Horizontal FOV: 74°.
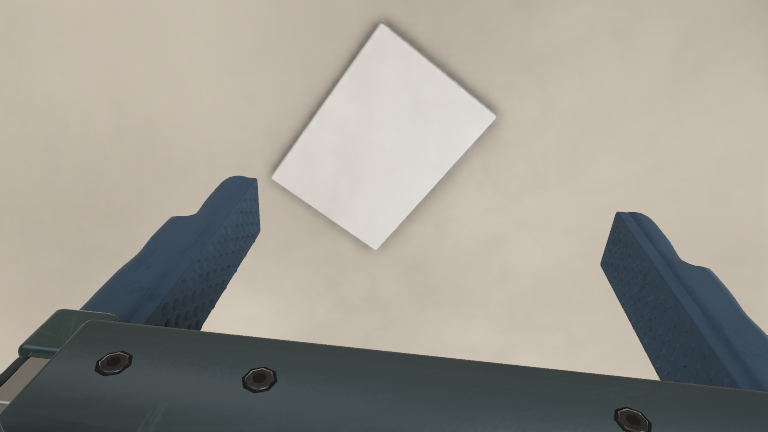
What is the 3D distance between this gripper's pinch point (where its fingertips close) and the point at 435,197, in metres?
0.226

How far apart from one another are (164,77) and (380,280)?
0.225 m

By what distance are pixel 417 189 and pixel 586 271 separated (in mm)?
153

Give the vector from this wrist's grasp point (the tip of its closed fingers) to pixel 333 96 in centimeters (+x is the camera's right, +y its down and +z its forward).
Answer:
(-5.0, -8.4, 18.7)

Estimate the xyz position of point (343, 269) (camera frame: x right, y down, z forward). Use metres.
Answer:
(-0.034, 0.045, 0.425)

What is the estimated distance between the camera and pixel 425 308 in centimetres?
43.6

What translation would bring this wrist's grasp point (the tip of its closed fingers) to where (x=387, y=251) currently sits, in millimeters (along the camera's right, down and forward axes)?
(-12, 27, 250)

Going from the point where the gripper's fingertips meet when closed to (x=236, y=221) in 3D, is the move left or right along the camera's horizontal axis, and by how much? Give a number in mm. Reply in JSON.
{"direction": "left", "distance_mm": 57}

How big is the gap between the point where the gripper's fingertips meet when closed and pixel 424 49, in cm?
20.8

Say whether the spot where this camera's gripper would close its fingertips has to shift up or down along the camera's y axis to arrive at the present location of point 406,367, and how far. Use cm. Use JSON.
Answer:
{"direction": "down", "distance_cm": 2.0}

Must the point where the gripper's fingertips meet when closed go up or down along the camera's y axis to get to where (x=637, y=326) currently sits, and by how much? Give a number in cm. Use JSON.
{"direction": "down", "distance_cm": 2.7}

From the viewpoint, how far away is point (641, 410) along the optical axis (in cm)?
6.9

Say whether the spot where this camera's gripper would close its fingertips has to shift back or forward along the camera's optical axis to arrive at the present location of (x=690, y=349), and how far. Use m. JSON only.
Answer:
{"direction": "back", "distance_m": 0.055}

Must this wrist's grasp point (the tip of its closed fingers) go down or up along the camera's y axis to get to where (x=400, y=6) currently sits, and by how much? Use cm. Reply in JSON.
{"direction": "up", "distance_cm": 13.6}

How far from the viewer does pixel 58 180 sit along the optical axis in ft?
1.342

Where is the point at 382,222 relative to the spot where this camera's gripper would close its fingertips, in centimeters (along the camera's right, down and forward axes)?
(-1.6, 0.3, 22.9)

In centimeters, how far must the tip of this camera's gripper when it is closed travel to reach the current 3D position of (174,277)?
8.0

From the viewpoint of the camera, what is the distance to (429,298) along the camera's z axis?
1.414ft

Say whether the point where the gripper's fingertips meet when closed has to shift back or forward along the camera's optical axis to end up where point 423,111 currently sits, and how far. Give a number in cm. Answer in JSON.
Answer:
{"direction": "forward", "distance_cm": 18.6}

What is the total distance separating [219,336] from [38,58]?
1.264 feet
